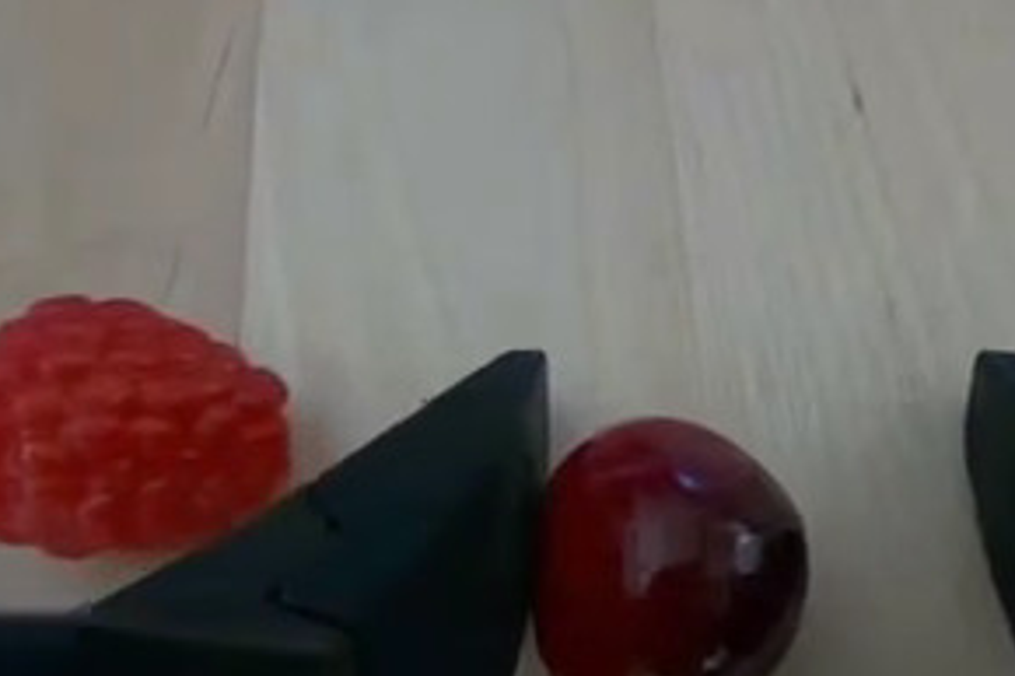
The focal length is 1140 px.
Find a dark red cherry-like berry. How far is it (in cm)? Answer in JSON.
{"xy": [670, 579], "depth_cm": 8.6}
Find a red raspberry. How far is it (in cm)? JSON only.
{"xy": [117, 425], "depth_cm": 9.0}
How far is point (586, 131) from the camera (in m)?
0.121
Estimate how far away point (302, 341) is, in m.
0.112
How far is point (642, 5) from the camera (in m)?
0.127
